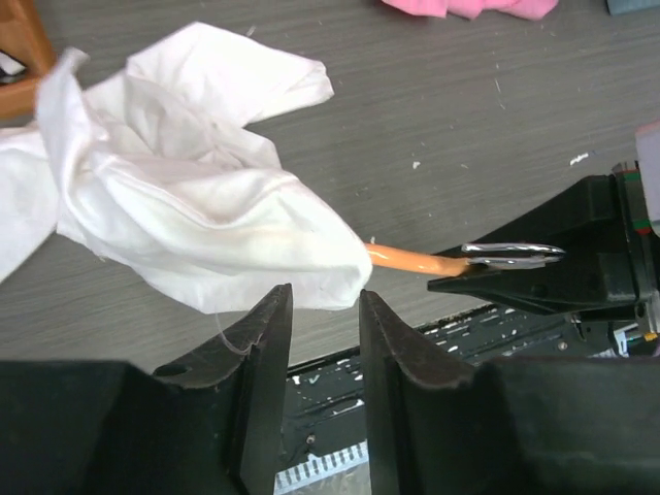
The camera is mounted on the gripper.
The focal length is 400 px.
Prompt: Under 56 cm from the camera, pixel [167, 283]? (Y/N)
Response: Y.

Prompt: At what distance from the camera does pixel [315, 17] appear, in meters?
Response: 0.461 m.

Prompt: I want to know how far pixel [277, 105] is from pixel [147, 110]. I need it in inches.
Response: 5.3 in.

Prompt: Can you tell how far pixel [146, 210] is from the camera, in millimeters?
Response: 195 mm.

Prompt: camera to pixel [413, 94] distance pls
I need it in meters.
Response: 0.488 m.

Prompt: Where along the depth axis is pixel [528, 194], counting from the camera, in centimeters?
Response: 52.4 cm.

